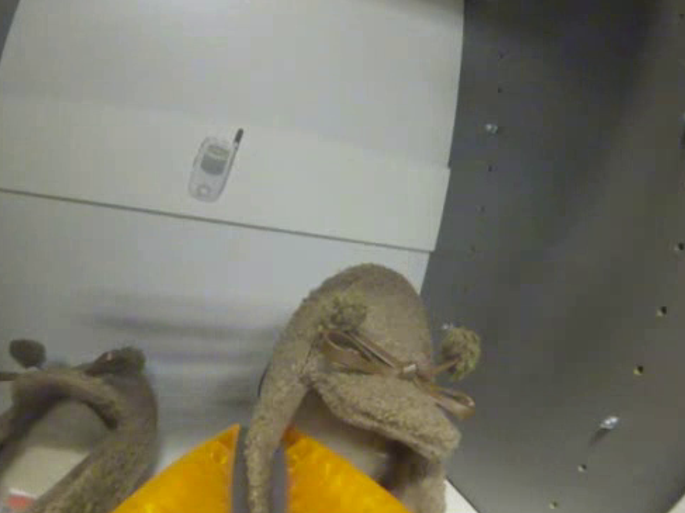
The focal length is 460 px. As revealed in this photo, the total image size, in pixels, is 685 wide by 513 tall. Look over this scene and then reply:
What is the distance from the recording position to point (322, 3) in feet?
0.984

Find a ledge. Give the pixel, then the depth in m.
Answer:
(335, 191), 0.325 m

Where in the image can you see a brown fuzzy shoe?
[370, 354]

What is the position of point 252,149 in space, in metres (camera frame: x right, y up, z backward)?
(-0.060, 0.084, -0.302)

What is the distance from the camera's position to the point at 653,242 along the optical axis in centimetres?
17.3

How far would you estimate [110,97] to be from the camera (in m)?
0.262

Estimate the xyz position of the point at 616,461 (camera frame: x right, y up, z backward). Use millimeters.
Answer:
(130, -105, -161)

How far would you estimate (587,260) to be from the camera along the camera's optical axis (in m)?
0.212

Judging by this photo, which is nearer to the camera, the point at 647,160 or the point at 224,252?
the point at 647,160

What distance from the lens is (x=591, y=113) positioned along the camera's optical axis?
0.696ft

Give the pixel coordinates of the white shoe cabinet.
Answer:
(208, 45)

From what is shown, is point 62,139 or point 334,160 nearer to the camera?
point 62,139

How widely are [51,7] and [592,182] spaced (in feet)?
1.207

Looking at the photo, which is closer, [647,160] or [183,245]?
[647,160]

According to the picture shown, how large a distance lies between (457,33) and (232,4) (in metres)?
0.186

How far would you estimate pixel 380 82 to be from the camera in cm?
32.4

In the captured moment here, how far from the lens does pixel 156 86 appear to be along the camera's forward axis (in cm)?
27.2

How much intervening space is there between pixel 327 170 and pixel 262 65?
0.322 feet

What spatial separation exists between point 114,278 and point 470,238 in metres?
0.247

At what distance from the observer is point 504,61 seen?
0.940ft
